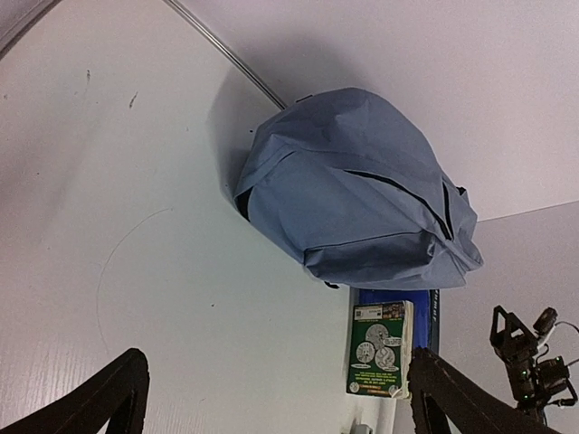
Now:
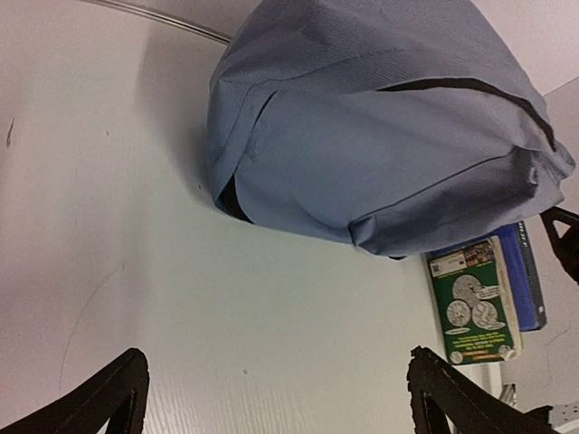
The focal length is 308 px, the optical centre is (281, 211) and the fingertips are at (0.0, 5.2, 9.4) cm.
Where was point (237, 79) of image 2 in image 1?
[280, 138]
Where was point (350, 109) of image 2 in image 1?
[329, 175]
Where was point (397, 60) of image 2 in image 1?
[357, 159]
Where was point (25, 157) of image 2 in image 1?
[138, 119]
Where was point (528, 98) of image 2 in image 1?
[426, 199]
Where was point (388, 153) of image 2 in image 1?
[344, 208]
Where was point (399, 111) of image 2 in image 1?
[355, 185]
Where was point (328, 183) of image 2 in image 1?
[303, 215]
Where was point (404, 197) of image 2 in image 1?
[347, 242]
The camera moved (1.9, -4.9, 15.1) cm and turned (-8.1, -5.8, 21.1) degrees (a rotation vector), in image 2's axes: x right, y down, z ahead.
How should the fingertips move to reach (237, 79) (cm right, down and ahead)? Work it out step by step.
Same point in image 1: (280, 138)
Lens distortion: small
With the camera's turn undone = (280, 138) rotated by (8.1, 5.8, -21.1) degrees = (276, 91)
Shift in x = 276 − 237 = 39 px
Pixels from centre = 276 − 281 = -5 px
Depth = (focal length × move right − pixels from centre × move ahead) / shift = (308 × 1.9 − (-5) × 15.1) / 39 = (585.2 − (-75.5)) / 39 = 660.7 / 39 = 16.9 cm
Right of the camera ≈ -2.6 cm
Down from the camera ≈ -7.7 cm
From the fingertips = (right, down, depth) − fingertips = (-2.6, -7.7, 16.9) − (0.0, 5.2, 9.4) = (-2.6, -12.9, 7.5) cm
Would closing now pinch that exact spot? no
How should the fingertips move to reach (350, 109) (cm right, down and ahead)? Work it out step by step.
Same point in image 1: (329, 175)
Lens distortion: too large to triangulate
Depth ≈ 18.5 cm
Right of the camera ≈ 4.4 cm
Down from the camera ≈ -6.4 cm
From the fingertips = (right, down, depth) − fingertips = (4.4, -6.4, 18.5) − (0.0, 5.2, 9.4) = (4.4, -11.6, 9.1) cm
Would closing now pinch that exact spot? no
